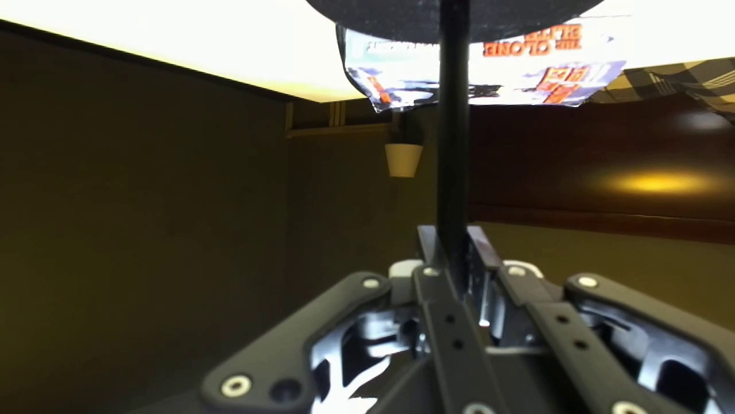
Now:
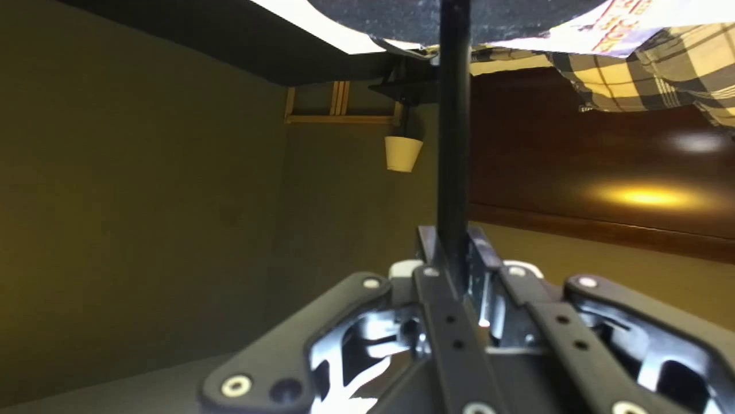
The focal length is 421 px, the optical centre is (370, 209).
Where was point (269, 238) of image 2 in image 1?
[280, 252]
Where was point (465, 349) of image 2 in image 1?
on the gripper
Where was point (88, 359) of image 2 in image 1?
[115, 388]
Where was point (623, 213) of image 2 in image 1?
[630, 202]
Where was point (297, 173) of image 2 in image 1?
[303, 186]
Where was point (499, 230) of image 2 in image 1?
[503, 227]
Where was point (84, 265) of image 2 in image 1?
[103, 297]
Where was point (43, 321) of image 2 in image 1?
[68, 355]
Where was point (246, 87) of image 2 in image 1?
[245, 106]
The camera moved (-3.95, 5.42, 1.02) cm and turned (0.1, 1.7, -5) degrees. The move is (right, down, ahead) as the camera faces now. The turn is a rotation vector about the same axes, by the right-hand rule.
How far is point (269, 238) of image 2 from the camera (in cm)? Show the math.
Same point in image 1: (280, 252)
Lens distortion: small
Without the rotation = (280, 252) rotated by (-0.1, -1.7, 5) degrees = (263, 244)
Disparity in x = 263 − 269 = -6 px, too small to triangulate
Depth by eye ≈ 328.3 cm
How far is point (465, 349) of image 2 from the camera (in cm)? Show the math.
Same point in image 1: it moves with the camera, so can't triangulate
Depth by eye ≈ 8.7 cm
